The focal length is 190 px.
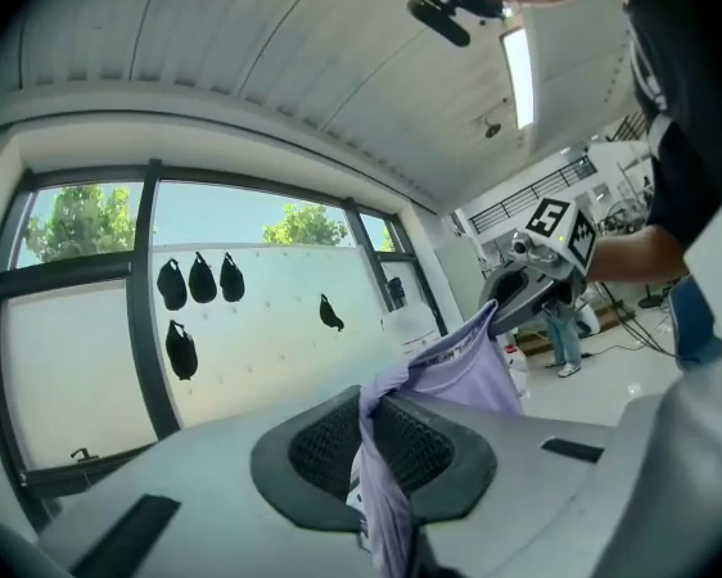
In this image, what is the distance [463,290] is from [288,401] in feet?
7.063

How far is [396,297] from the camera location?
0.996 m

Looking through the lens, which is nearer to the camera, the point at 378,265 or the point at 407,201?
the point at 378,265

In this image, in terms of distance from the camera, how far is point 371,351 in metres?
1.485

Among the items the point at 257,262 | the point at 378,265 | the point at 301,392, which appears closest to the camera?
the point at 301,392

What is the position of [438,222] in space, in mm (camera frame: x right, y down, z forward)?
(1441, -1240, 3376)

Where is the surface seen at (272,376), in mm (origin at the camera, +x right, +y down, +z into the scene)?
(-467, 464, 921)

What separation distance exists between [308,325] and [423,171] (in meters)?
2.528

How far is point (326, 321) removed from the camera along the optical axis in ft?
4.281

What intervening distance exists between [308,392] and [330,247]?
1124mm

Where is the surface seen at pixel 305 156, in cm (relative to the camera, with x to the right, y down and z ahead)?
(-42.6, -101.7, 129.3)

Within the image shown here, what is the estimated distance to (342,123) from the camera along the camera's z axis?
4.554ft

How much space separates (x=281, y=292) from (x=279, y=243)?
1.201ft

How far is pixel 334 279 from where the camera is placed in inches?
59.39

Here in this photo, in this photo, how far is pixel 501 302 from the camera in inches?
9.60

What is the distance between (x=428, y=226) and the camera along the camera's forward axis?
2715 mm

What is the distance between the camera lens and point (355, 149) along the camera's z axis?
1.695 m

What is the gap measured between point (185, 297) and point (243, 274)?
0.338 metres

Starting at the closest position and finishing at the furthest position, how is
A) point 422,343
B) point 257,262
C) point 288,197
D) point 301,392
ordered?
1. point 422,343
2. point 301,392
3. point 257,262
4. point 288,197

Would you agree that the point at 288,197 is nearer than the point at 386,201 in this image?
Yes

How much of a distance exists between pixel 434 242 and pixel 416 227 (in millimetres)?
338

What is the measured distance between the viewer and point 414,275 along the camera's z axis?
8.048 feet

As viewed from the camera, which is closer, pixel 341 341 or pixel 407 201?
pixel 341 341
